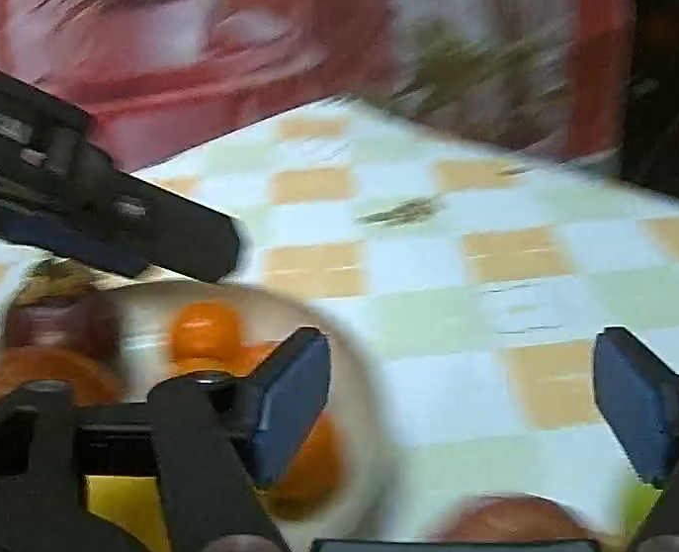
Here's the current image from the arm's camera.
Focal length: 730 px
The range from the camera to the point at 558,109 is 109.4 centimeters.
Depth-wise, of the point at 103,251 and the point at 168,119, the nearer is the point at 103,251.
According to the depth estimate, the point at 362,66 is 97.3 centimeters from the camera.
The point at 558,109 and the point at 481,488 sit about 94.5 centimeters from each other.
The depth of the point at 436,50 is 99.4 centimeters.
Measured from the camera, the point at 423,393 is 30.8 centimeters away.
